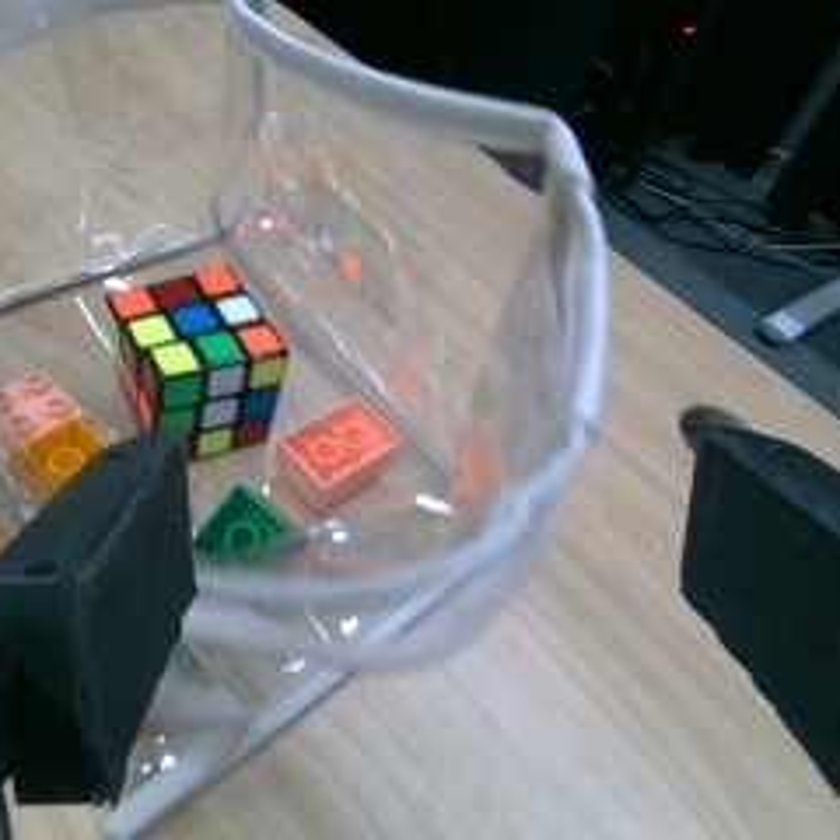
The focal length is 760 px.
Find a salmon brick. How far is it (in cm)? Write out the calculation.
Location: (337, 453)
Edges: (310, 424), (369, 483)
Size in pixels = sqrt((369 - 310)^2 + (483 - 424)^2) = 83 px
Real size ≈ 3.7 cm
Depth = focal length * real size / size in pixels = 760 * 3.7 / 83 = 33.9 cm
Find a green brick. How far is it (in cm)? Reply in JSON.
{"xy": [246, 523], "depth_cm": 29.5}
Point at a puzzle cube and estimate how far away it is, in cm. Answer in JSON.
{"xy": [197, 355], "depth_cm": 29.7}
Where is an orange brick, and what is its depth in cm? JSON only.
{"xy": [57, 453], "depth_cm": 29.7}
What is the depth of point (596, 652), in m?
0.315
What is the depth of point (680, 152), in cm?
208.5
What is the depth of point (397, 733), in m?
0.277
